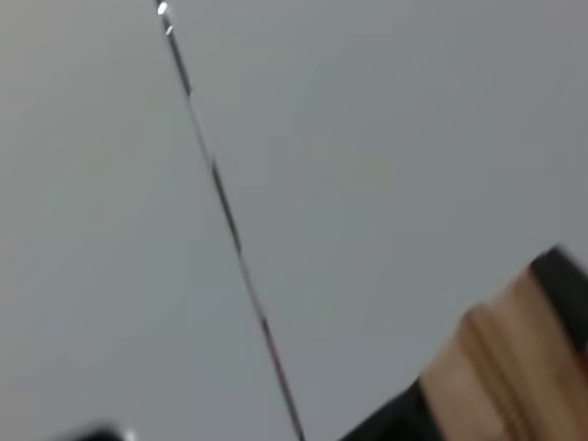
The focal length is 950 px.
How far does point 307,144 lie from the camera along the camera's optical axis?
2.098 ft

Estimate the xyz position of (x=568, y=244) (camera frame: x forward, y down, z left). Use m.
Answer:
(0.658, 0.016, -0.188)

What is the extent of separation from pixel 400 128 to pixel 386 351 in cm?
15.3

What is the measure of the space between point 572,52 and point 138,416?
38.2 cm

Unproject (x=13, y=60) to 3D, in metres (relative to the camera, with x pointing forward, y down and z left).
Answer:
(0.623, -0.103, 0.181)

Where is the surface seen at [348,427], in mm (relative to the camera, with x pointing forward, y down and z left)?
(658, 142, -37)

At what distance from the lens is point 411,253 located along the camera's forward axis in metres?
0.651

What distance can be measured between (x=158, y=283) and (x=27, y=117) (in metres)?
0.138

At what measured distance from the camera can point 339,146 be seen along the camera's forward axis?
641 mm

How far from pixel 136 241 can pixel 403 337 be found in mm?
193

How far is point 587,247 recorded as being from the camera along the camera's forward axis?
65.9 cm

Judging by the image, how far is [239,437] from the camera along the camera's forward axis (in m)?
0.655

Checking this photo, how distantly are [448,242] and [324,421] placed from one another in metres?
0.149

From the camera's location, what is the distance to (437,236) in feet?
2.136

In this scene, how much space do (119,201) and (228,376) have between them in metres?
0.139

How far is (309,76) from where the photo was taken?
635 millimetres

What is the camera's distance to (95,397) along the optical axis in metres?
0.646

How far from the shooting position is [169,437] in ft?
2.139
